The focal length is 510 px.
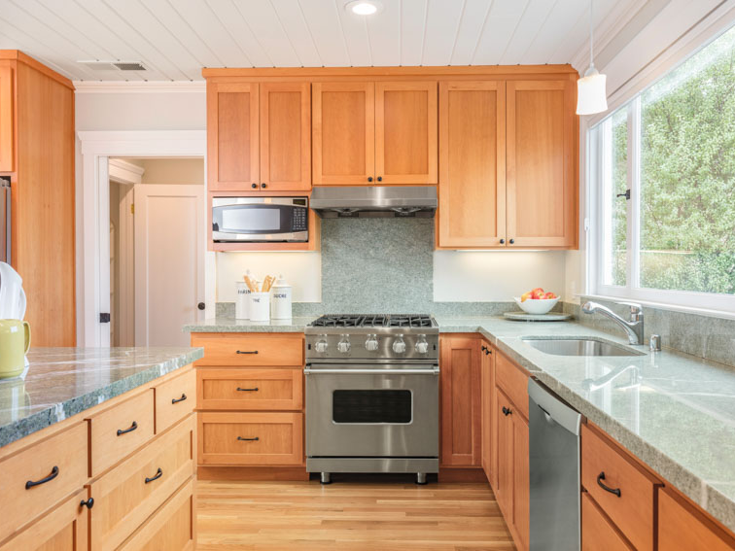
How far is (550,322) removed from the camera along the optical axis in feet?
10.1

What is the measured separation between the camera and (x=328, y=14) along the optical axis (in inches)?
99.6

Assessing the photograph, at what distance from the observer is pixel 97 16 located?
102 inches

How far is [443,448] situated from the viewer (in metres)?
2.93

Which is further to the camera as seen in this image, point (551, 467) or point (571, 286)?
point (571, 286)

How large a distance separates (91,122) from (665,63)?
3.49 metres

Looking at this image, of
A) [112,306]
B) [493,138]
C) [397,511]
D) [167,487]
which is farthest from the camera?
[112,306]

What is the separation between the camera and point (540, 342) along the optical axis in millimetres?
2473

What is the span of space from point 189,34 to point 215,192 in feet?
3.01

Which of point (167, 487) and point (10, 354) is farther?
point (167, 487)

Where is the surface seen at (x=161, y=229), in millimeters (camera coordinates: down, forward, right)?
(-386, 4380, -1734)

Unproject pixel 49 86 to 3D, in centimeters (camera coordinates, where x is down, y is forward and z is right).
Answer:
(-120, 333, -203)

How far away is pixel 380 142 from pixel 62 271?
226 centimetres

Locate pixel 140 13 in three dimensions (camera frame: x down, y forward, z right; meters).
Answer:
(-1.29, 2.56, -1.12)

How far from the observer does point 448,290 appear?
3514mm

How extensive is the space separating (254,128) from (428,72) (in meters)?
1.14

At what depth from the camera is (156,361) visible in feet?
5.52

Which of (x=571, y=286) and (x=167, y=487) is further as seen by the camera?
(x=571, y=286)

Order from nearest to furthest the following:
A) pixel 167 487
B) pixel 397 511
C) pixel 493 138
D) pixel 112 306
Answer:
pixel 167 487 → pixel 397 511 → pixel 493 138 → pixel 112 306

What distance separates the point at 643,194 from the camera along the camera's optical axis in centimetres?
249

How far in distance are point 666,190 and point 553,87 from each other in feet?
3.98

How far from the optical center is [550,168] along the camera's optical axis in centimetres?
317

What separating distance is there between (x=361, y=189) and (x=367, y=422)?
1383 mm
